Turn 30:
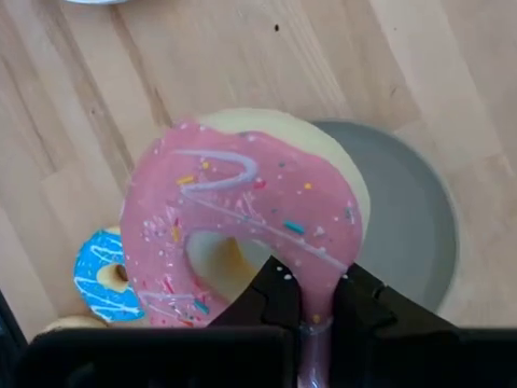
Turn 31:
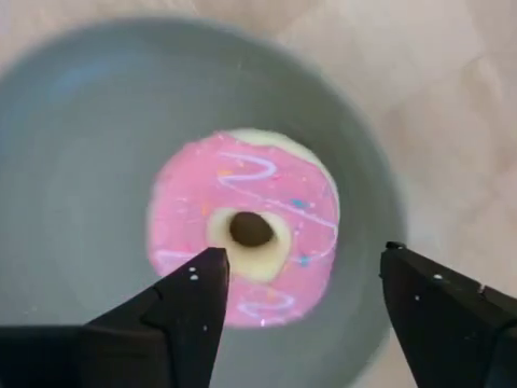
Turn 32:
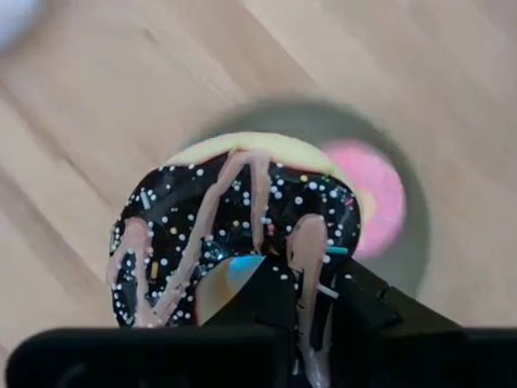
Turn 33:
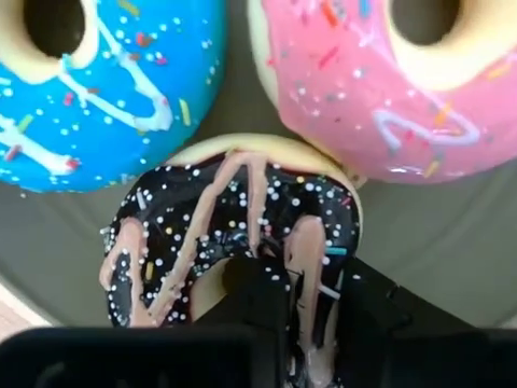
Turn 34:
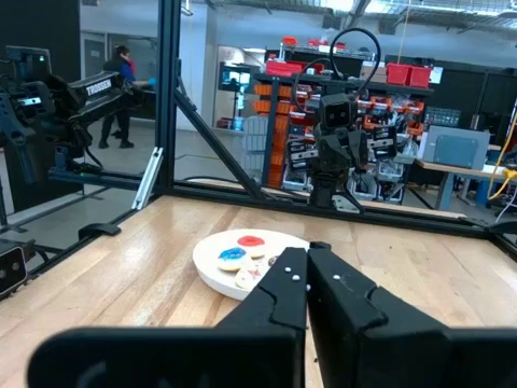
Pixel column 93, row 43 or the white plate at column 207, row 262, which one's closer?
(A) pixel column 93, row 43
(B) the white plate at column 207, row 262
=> (B)
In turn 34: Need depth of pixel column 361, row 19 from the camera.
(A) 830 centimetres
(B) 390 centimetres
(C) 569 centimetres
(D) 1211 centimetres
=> (B)
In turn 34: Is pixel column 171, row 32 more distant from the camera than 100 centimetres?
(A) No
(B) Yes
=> (A)
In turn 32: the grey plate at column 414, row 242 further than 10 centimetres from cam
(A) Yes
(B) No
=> (A)
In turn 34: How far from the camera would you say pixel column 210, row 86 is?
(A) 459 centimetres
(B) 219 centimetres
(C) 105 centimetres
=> (A)
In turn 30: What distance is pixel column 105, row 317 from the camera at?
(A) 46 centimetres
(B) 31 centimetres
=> (B)
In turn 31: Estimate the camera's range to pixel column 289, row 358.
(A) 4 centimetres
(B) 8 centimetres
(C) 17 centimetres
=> (C)
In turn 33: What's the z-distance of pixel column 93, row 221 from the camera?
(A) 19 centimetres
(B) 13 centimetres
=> (B)
